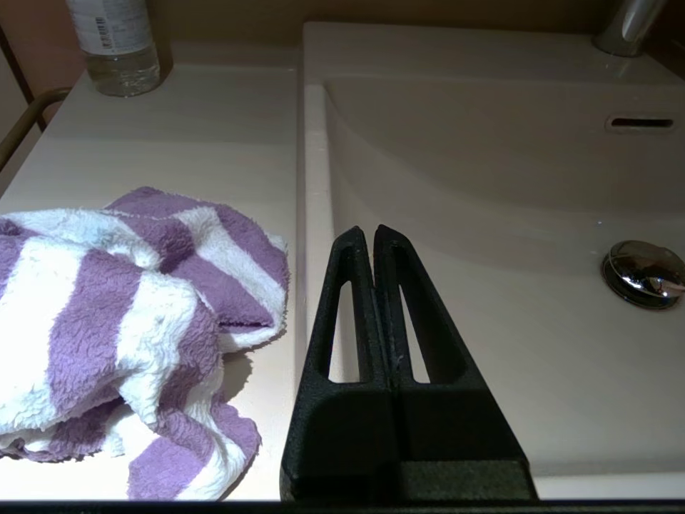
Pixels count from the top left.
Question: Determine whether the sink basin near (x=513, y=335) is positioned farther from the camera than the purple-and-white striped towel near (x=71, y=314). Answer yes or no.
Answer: yes

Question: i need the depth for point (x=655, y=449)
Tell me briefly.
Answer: Roughly 287 mm.

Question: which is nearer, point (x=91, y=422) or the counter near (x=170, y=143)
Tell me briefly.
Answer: Point (x=91, y=422).

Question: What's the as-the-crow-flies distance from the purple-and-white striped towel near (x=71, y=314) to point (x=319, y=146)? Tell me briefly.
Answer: Somewhere around 170 mm.

